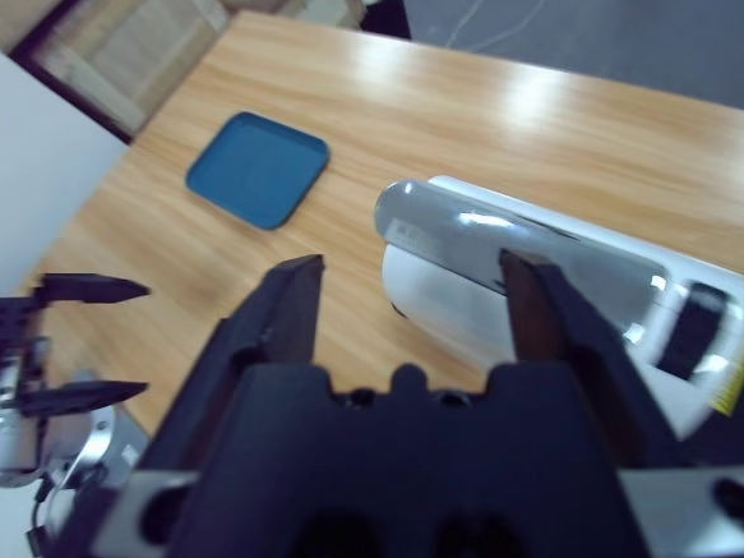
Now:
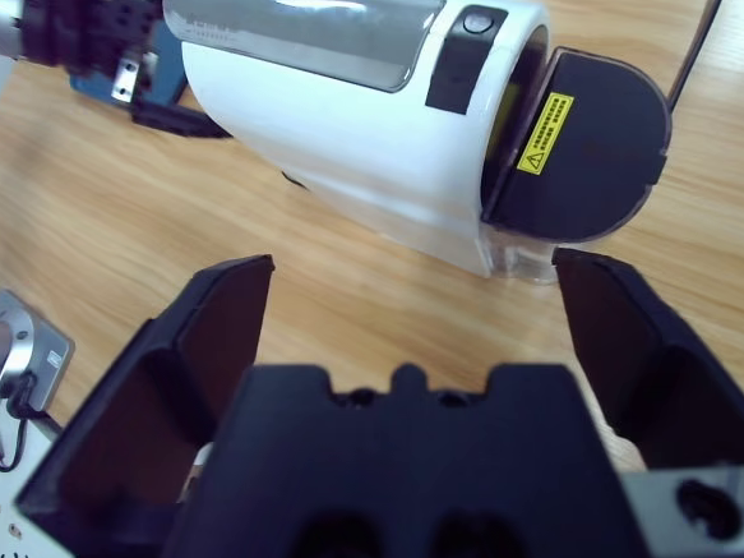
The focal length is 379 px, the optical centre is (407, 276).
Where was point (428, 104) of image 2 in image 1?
[657, 366]
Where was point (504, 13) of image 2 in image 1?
[725, 295]
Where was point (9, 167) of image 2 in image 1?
[111, 247]
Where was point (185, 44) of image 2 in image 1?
[391, 247]
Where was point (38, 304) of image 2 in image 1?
hidden
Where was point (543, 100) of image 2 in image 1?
hidden
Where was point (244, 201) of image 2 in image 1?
[347, 322]
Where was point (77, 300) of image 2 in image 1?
[163, 394]
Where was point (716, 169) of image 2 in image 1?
out of view
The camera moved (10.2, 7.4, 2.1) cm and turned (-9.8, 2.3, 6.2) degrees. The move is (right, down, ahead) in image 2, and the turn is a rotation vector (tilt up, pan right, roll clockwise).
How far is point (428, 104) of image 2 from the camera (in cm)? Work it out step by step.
In image 1: (657, 366)
Lens distortion: small
Corrected for the turn = (657, 366) rotated by (9.8, -2.3, -6.2) degrees = (636, 273)
Shift in x = 636 - 428 = 208 px
Pixels from centre = 636 - 407 = 229 px
Depth = (focal length * move right - pixels from centre * move ahead) / shift = (379 * 10.2 - 229 * 2.1) / 208 = (3865.8 - 480.9) / 208 = 3384.9 / 208 = 16.3 cm
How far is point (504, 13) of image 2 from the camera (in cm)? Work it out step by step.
In image 1: (725, 295)
Lens distortion: small
Corrected for the turn = (725, 295) rotated by (9.8, -2.3, -6.2) degrees = (701, 197)
Shift in x = 701 - 504 = 197 px
Pixels from centre = 701 - 407 = 294 px
Depth = (focal length * move right - pixels from centre * move ahead) / shift = (379 * 10.2 - 294 * 2.1) / 197 = (3865.8 - 617.4) / 197 = 3248.4 / 197 = 16.5 cm
